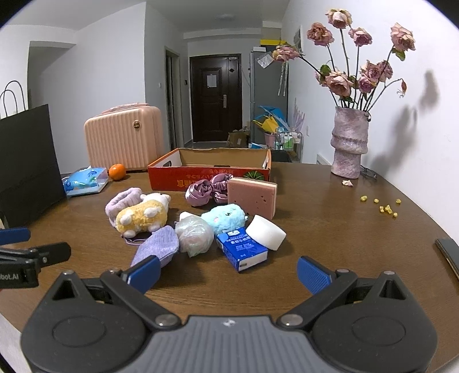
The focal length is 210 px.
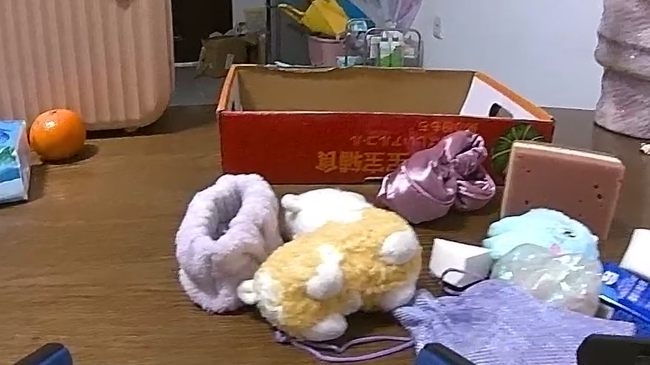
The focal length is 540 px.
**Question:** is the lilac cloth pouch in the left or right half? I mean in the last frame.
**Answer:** right

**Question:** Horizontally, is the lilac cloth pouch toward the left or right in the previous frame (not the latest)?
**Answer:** left

